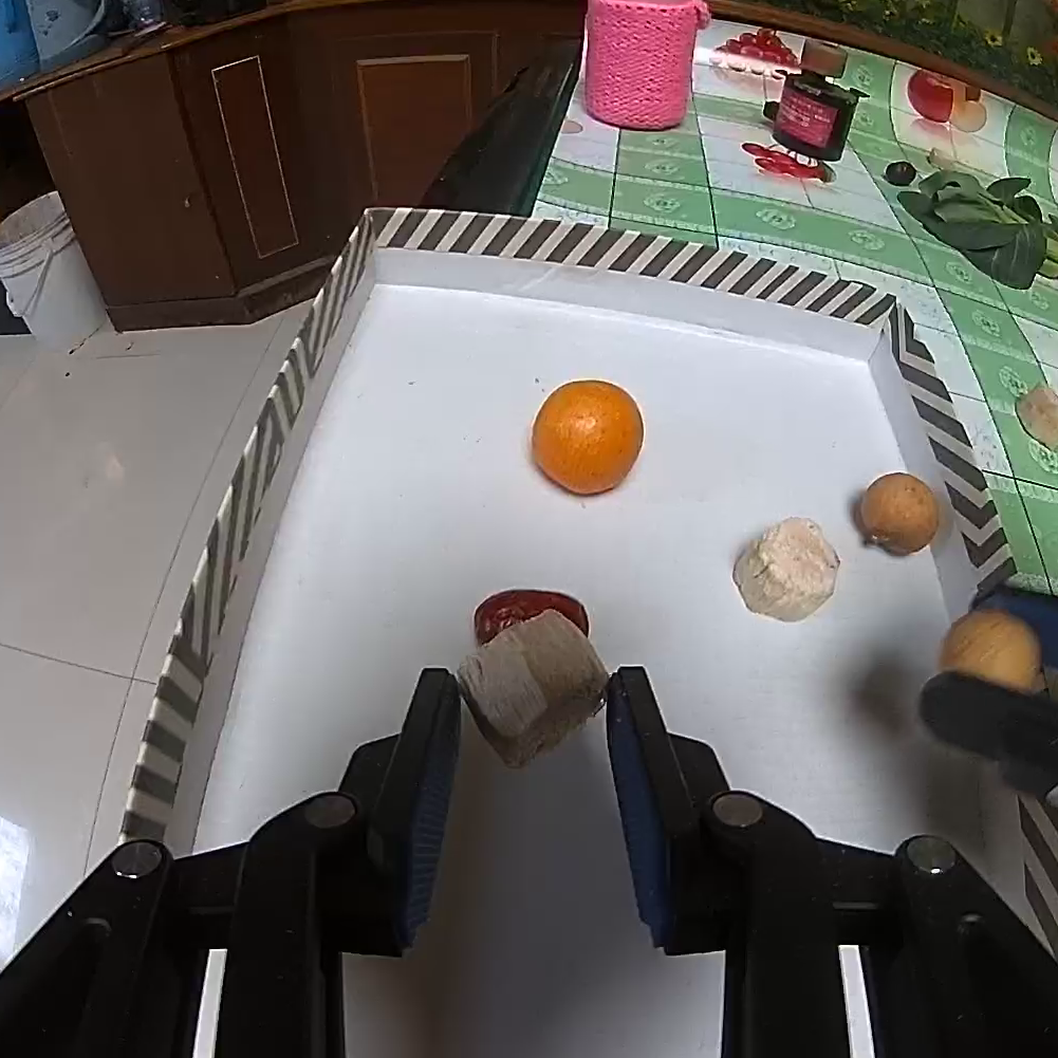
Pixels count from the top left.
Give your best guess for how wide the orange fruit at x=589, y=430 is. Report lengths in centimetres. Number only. 3.2
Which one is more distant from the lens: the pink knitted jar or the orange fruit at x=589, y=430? pink knitted jar
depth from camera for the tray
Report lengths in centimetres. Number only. 11.4
